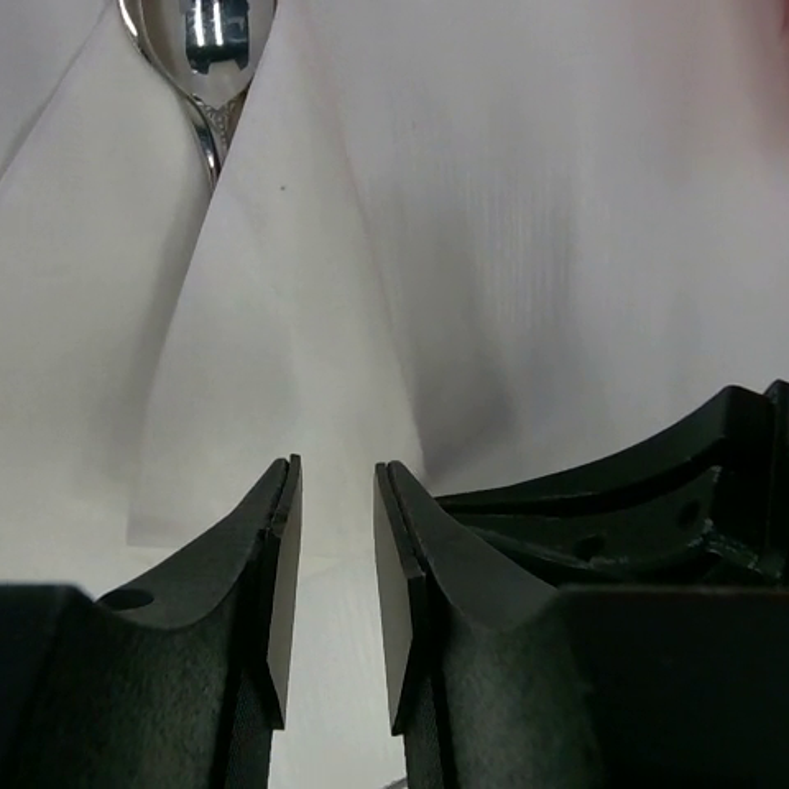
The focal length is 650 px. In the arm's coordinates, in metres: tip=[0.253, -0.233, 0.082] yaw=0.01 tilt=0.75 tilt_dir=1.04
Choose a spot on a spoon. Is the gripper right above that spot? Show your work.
Spoon: pixel (204, 45)
Spot straight below the gripper: (246, 407)
Error right in the image ≈ -0.010 m
Error up in the image ≈ 0.104 m
Image right, in the arm's axes = (cos(yaw), sin(yaw)) = (cos(0.01), sin(0.01)) = (1.000, 0.010)
Image up, in the arm's axes = (-sin(yaw), cos(yaw)) = (-0.010, 1.000)
Move = error right * image right + error up * image up = -0.010 * (1.000, 0.010) + 0.104 * (-0.010, 1.000) = (-0.011, 0.104) m
New position = tip + move = (0.253, -0.233) + (-0.011, 0.104) = (0.242, -0.129) m
Distance to move = sqrt((-0.011)^2 + 0.104^2) = 0.105 m
Lined up (within 0.02 m)? 0.105 >= 0.02, so no
